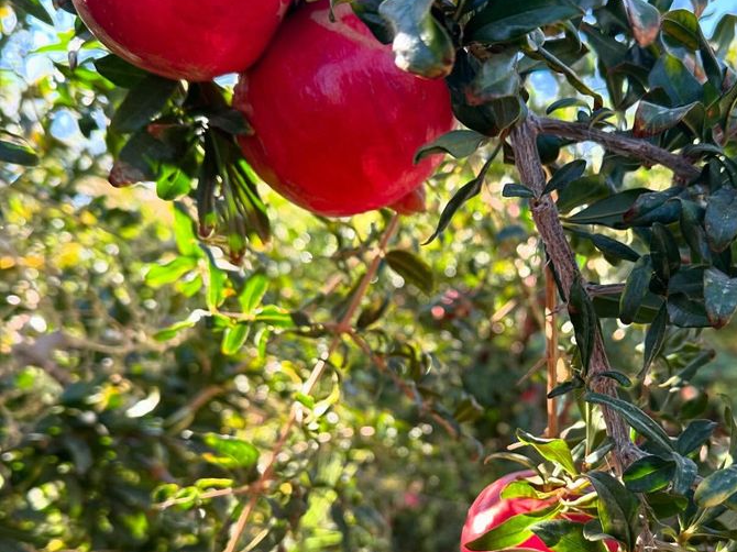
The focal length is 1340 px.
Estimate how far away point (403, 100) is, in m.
0.457
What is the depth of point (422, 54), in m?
0.363
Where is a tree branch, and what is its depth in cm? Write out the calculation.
Pixel: (565, 272)
Edges: (519, 123), (628, 463)
Size in pixels = sqrt((628 - 519)^2 + (463 - 123)^2) = 357 px
Actual size: about 11.8 cm
Depth = focal length * actual size / size in pixels = 1340 * 11.8 / 357 = 44.3 cm
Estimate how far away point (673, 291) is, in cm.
46.7
